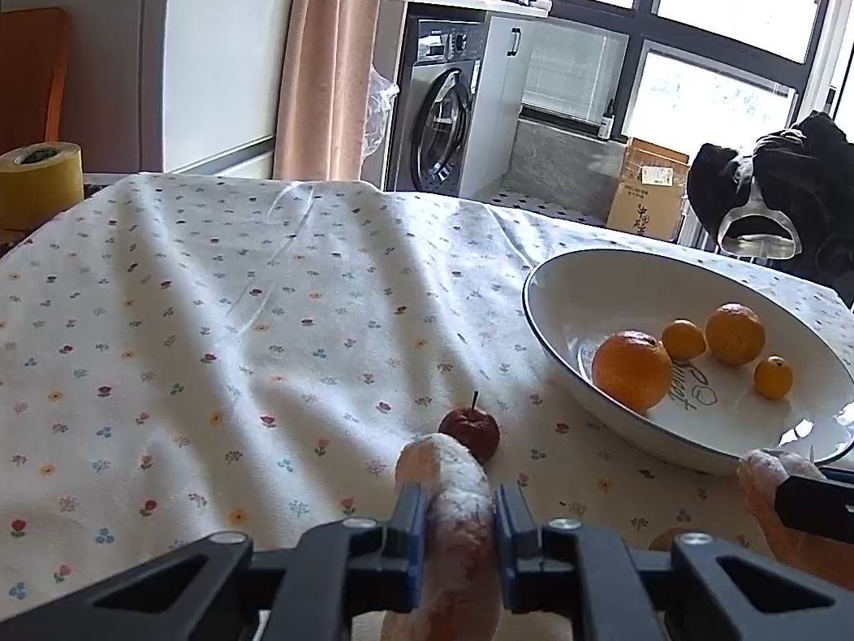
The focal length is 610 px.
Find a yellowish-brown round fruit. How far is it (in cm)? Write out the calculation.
Position in the image: (631, 363)
Opposite edges: (599, 345), (668, 391)
Size in the image = sqrt((668 - 599)^2 + (391 - 345)^2) = 83 px
Real size: about 4.2 cm
Distance = focal length * real size / size in the image = 610 * 4.2 / 83 = 30.9 cm
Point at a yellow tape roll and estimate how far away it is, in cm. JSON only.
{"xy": [35, 179], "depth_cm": 35.7}
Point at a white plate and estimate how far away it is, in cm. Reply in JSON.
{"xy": [581, 297], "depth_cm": 36.1}
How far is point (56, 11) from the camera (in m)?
0.740
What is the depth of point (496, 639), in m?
0.188
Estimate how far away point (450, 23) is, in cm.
165.2
